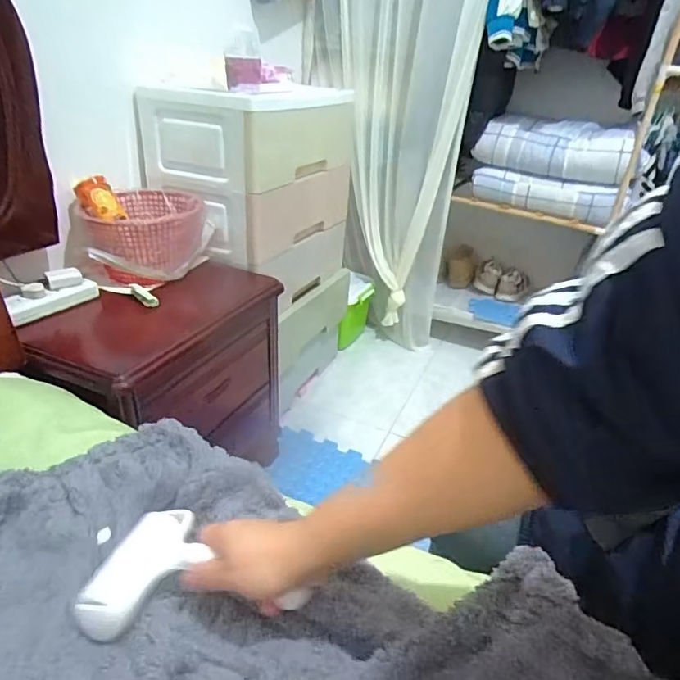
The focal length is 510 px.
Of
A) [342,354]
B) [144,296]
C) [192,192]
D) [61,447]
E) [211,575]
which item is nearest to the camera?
[211,575]

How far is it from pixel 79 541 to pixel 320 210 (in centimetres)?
100.3

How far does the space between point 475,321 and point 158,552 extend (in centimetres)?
138.3

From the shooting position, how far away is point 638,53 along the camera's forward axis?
1.475m

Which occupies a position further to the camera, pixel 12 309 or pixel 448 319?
pixel 448 319

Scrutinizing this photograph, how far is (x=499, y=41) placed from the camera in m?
1.240

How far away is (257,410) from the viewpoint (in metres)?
1.113

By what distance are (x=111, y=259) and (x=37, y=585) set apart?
2.079 feet

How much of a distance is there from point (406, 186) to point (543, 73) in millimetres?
497

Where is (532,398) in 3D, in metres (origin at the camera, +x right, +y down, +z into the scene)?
(0.100, 0.030, 0.264)

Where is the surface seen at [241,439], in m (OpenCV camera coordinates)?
(-0.215, 0.216, 1.111)

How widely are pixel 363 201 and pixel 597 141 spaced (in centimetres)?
65.2

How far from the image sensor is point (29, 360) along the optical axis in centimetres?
74.0

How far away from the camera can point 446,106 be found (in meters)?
1.428

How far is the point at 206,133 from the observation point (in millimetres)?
990

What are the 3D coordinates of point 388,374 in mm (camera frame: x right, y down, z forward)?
(155, 110, 1623)

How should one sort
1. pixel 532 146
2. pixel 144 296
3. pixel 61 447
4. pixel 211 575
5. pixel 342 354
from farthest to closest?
1. pixel 342 354
2. pixel 532 146
3. pixel 144 296
4. pixel 61 447
5. pixel 211 575

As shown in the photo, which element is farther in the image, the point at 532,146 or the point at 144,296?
the point at 532,146

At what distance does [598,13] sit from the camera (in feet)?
4.200

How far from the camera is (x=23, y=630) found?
15.00 inches

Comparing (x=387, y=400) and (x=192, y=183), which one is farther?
(x=387, y=400)

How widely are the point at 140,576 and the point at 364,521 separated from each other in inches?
7.92

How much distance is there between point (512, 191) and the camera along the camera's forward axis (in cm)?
149.0
